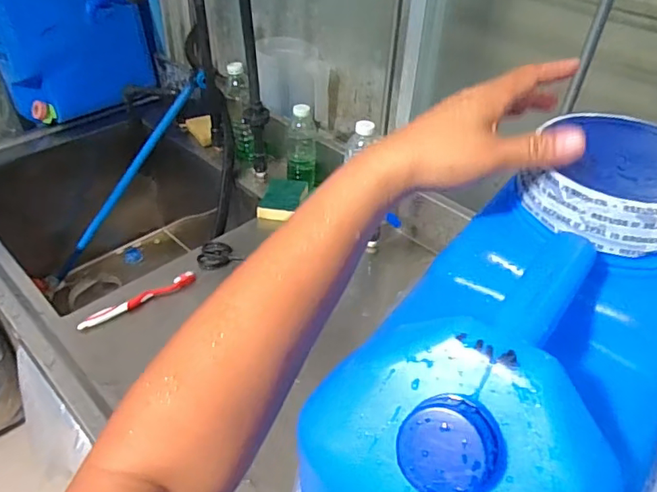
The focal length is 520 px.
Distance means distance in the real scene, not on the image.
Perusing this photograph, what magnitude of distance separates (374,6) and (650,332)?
84.8 centimetres

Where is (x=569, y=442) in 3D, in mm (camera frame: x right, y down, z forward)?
(99, 81, 216)

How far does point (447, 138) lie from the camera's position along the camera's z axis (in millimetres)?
309

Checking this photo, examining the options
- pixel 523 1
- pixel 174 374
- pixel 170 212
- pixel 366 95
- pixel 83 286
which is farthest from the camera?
pixel 170 212

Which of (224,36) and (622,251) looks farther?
(224,36)

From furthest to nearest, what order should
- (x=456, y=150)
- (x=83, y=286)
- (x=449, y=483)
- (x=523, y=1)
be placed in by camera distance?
(x=83, y=286) > (x=523, y=1) > (x=456, y=150) > (x=449, y=483)

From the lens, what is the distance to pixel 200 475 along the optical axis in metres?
0.261

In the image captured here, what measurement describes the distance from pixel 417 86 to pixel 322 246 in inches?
27.77

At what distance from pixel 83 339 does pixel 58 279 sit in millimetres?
636

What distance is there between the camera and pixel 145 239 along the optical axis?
1472 millimetres

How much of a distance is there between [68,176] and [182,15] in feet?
1.671

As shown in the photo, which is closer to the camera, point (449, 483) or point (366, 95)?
point (449, 483)

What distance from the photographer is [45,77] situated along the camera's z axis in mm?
1232

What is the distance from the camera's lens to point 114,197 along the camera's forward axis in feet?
4.126

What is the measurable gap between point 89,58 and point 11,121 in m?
0.253

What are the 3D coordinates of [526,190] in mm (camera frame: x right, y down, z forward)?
(134, -38, 355)

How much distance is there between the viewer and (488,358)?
230 millimetres

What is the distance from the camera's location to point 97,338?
2.562 ft

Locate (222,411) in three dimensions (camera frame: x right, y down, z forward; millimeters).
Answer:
(-54, 84, 268)

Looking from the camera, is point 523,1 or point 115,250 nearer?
point 523,1

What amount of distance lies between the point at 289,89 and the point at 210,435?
952 millimetres

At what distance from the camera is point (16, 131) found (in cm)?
131.9

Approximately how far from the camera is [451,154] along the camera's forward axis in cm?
30.8
